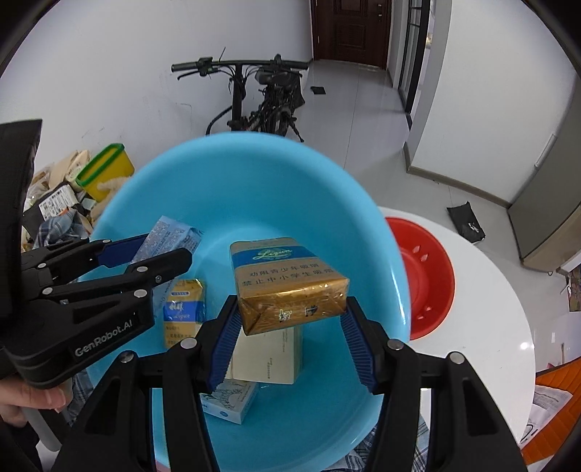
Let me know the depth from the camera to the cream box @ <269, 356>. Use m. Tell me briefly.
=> About 0.170m from the camera.
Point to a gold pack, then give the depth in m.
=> <287, 283>, 0.109m
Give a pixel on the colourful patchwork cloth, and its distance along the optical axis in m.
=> This image doesn't seem to have a colourful patchwork cloth in it.
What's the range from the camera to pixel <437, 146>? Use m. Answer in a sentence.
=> Pixel <437, 146> sits about 1.084m away.
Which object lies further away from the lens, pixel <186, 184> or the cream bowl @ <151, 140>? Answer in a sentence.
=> I'd need a view that shows the cream bowl, and this one doesn't.
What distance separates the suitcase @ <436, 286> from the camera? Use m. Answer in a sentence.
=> I can't spot any suitcase.
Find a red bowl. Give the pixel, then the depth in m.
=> <432, 276>, 0.251m
